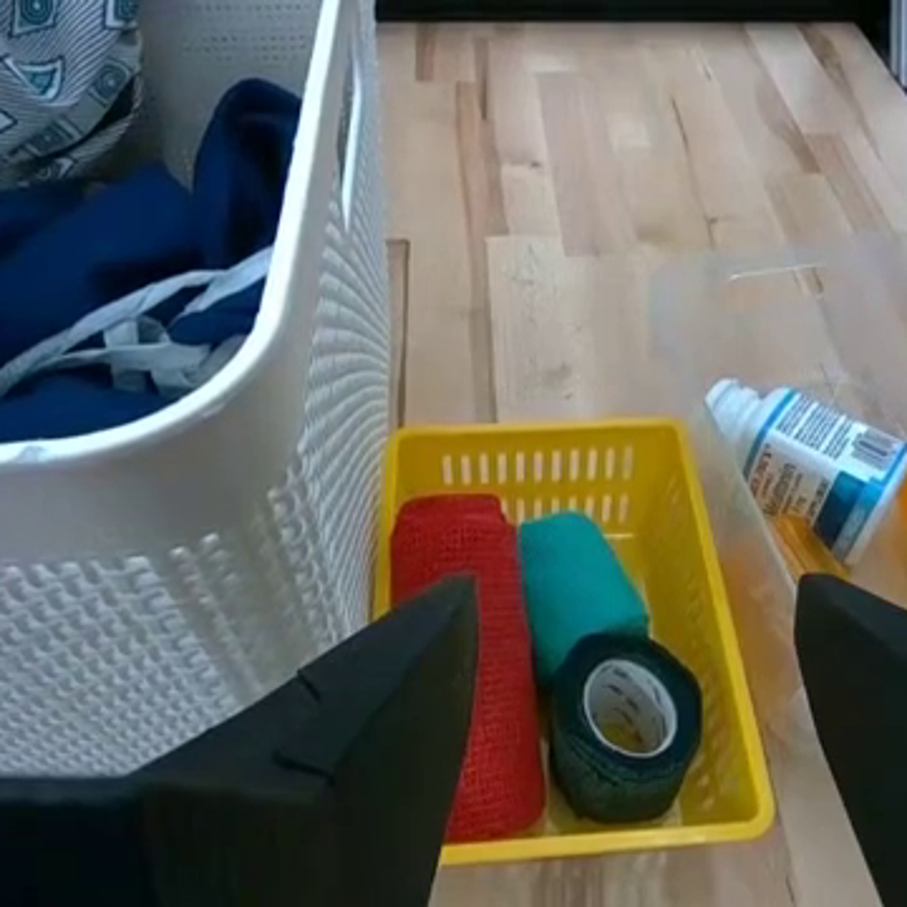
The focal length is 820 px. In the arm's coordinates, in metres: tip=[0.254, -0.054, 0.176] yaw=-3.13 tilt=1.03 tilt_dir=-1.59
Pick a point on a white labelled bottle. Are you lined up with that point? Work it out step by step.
White labelled bottle: pixel (815, 467)
Where the gripper would land if it went straight down: (581, 869)
Gap right in the picture ≈ 0.096 m
Gap up in the picture ≈ 0.150 m
Picture right, in the arm's axes = (cos(yaw), sin(yaw)) = (cos(-3.13), sin(-3.13)) = (-1.000, -0.012)
Picture up, in the arm's axes = (-sin(yaw), cos(yaw)) = (0.012, -1.000)
Move = gap right · picture right + gap up · picture up = 0.096 · (-1.000, -0.012) + 0.150 · (0.012, -1.000) = (-0.094, -0.151) m
Goal = tip + move = (0.254, -0.054) + (-0.094, -0.151) = (0.160, -0.205) m
Distance to move = √((-0.094)² + (-0.151)²) = 0.178 m
Lined up (within 0.02 m)? 0.178 ≥ 0.02, so no
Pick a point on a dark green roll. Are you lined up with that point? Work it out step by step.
Dark green roll: pixel (610, 678)
Where the gripper would land if it went straight down: (581, 869)
Gap right in the picture ≈ 0.011 m
Gap up in the picture ≈ 0.059 m
Picture right, in the arm's axes = (cos(yaw), sin(yaw)) = (cos(-3.13), sin(-3.13)) = (-1.000, -0.012)
Picture up, in the arm's axes = (-sin(yaw), cos(yaw)) = (0.012, -1.000)
Move = gap right · picture right + gap up · picture up = 0.011 · (-1.000, -0.012) + 0.059 · (0.012, -1.000) = (-0.010, -0.059) m
Goal = tip + move = (0.254, -0.054) + (-0.010, -0.059) = (0.244, -0.113) m
Distance to move = √((-0.010)² + (-0.059)²) = 0.060 m
Lined up (within 0.02 m)? 0.060 ≥ 0.02, so no
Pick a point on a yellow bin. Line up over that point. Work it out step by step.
Yellow bin: pixel (651, 467)
Where the gripper would land if it went straight down: (581, 869)
Gap right in the picture ≈ 0.031 m
Gap up in the picture ≈ 0.155 m
Picture right, in the arm's axes = (cos(yaw), sin(yaw)) = (cos(-3.13), sin(-3.13)) = (-1.000, -0.012)
Picture up, in the arm's axes = (-sin(yaw), cos(yaw)) = (0.012, -1.000)
Move = gap right · picture right + gap up · picture up = 0.031 · (-1.000, -0.012) + 0.155 · (0.012, -1.000) = (-0.029, -0.155) m
Goal = tip + move = (0.254, -0.054) + (-0.029, -0.155) = (0.225, -0.209) m
Distance to move = √((-0.029)² + (-0.155)²) = 0.158 m
Lined up before moving (within 0.02 m)? 0.158 ≥ 0.02, so no
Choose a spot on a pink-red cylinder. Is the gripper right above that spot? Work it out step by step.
Pink-red cylinder: pixel (500, 681)
Where the gripper would land if it went straight down: (581, 869)
Gap right in the picture ≈ -0.024 m
Gap up in the picture ≈ 0.055 m
Picture right, in the arm's axes = (cos(yaw), sin(yaw)) = (cos(-3.13), sin(-3.13)) = (-1.000, -0.012)
Picture up, in the arm's axes = (-sin(yaw), cos(yaw)) = (0.012, -1.000)
Move = gap right · picture right + gap up · picture up = -0.024 · (-1.000, -0.012) + 0.055 · (0.012, -1.000) = (0.025, -0.055) m
Goal = tip + move = (0.254, -0.054) + (0.025, -0.055) = (0.279, -0.109) m
Distance to move = √(0.025² + (-0.055)²) = 0.060 m
Lined up (within 0.02 m)? 0.060 ≥ 0.02, so no
